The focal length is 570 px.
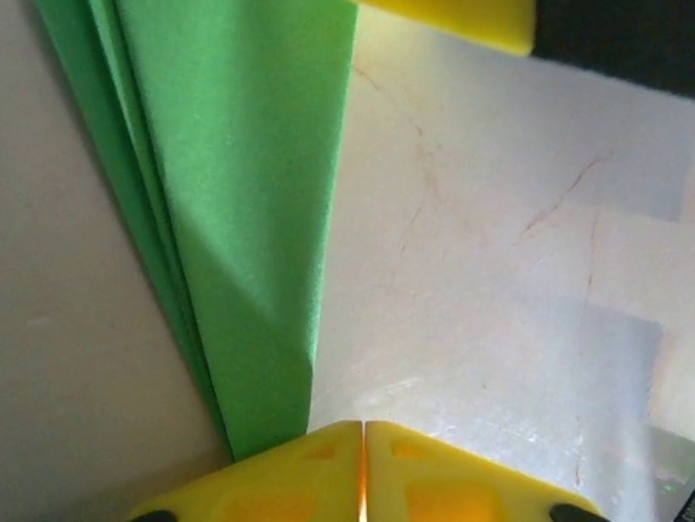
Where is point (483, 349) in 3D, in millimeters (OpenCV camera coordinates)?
(30, 20, 126)

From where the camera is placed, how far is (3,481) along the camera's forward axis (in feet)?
0.203

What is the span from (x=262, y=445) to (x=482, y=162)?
6.5 cm

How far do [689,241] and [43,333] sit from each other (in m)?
0.229

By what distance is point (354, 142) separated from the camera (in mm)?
84

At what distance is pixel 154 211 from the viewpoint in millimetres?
64

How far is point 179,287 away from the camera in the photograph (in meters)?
0.069

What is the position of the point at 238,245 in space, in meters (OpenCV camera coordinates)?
(-0.014, -0.002, 0.073)

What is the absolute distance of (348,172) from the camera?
0.279 ft

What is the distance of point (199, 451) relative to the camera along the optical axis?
0.079m

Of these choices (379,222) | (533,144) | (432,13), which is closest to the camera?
(432,13)

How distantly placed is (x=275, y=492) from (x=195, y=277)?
2.9 centimetres

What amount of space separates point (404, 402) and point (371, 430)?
26 mm

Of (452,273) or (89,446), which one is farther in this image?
(452,273)

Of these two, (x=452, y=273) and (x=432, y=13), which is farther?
(x=452, y=273)

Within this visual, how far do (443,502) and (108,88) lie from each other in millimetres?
63

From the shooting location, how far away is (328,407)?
9.6 cm

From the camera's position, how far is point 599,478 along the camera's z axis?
0.210 meters

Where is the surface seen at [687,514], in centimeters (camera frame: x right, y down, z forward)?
(20.8, 15.5, 34.5)

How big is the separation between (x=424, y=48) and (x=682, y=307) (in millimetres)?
200

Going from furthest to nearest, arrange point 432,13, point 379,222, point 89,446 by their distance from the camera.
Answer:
point 379,222 > point 89,446 > point 432,13

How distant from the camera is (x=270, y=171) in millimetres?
73

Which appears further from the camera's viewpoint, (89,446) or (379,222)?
(379,222)
